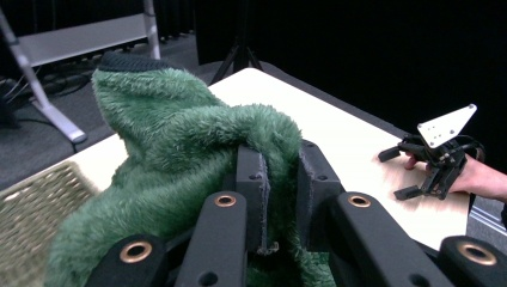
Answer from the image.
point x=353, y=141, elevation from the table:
0 cm
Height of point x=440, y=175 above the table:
7 cm
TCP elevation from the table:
28 cm
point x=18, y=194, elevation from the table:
11 cm
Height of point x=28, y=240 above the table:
4 cm
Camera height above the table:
36 cm
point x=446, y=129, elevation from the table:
14 cm
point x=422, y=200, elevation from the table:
0 cm
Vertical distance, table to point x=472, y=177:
7 cm
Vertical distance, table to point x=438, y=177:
6 cm
